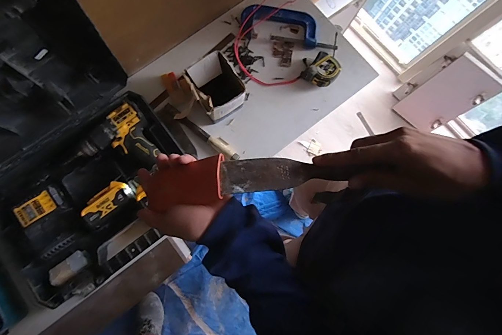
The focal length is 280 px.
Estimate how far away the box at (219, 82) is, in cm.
68.4
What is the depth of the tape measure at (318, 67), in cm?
72.1
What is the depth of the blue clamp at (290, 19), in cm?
74.8
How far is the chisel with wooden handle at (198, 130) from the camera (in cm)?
70.7
